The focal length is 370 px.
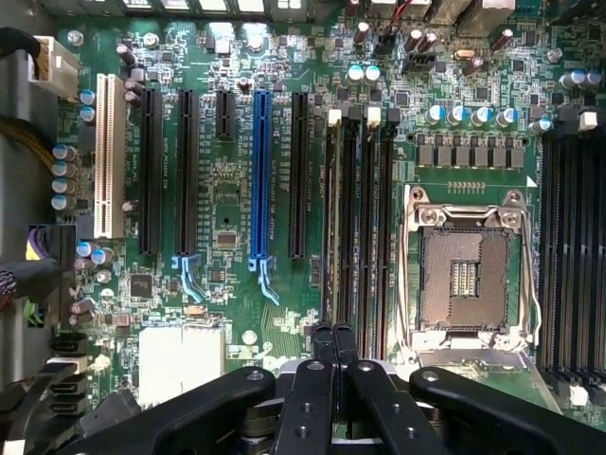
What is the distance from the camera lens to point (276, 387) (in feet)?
0.34

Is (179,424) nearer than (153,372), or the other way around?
(179,424)

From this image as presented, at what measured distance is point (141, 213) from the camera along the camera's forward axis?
0.20 m

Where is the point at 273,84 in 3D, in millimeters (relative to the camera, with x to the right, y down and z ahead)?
(-16, -82, 208)

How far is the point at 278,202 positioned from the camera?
21.0cm

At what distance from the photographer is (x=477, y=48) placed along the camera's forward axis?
0.21m

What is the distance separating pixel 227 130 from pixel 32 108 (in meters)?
0.10

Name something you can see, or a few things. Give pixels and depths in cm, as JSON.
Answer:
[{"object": "empty processor socket", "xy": [469, 276], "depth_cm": 21.0}]

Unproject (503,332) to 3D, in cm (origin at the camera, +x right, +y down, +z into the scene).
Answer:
(11.4, 5.7, 20.9)

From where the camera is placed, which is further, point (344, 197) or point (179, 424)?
point (344, 197)

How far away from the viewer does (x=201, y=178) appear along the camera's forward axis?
0.21 m

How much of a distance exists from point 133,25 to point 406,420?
232mm

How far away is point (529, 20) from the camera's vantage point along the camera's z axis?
21.1 cm

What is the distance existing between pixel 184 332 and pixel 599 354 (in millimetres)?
236

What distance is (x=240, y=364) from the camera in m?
0.21

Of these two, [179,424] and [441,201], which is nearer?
[179,424]

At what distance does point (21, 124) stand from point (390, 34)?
0.19 meters

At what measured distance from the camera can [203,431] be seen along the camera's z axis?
0.09 metres
